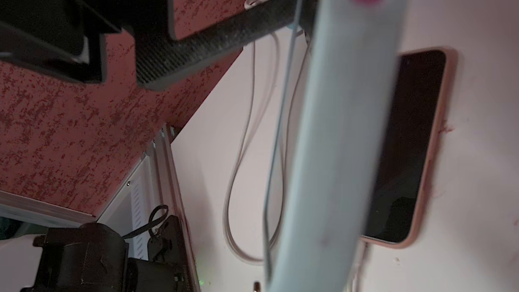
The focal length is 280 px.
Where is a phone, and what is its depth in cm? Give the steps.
Position in the image: (424, 70)
Edge pixels: (388, 246), (431, 48)
Size in the image = sqrt((431 - 388)^2 + (246 - 48)^2) = 203 px
True size ≈ 14.7 cm
Distance = focal length * true size / size in the image = 280 * 14.7 / 203 = 20.3 cm
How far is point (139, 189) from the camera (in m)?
0.541
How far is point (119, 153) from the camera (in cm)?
57.6
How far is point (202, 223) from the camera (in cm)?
37.7
